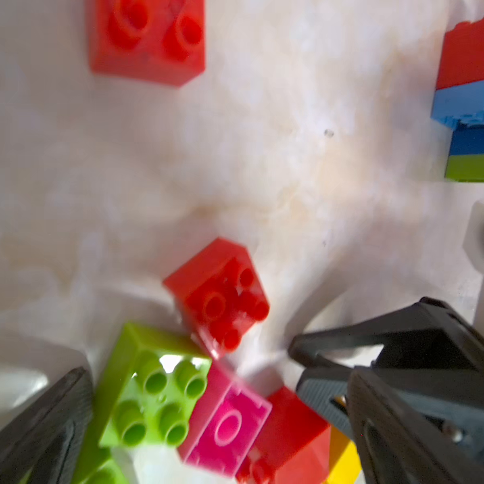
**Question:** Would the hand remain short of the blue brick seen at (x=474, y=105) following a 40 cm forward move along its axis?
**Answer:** nope

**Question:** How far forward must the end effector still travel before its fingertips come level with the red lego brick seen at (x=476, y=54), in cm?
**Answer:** 16.5 cm

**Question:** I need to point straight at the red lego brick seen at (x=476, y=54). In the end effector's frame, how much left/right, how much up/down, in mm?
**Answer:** right by 189 mm, up by 107 mm

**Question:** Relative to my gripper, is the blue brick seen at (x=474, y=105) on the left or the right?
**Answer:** right

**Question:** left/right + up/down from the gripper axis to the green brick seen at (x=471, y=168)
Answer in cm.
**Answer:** right by 22.0 cm, up by 2.8 cm

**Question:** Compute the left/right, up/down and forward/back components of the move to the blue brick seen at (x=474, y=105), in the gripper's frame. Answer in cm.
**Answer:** right by 18.8 cm, up by 7.6 cm, forward by 15.1 cm

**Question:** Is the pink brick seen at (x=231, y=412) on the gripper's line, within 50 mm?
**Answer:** yep

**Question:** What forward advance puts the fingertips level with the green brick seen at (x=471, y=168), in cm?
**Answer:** 16.7 cm

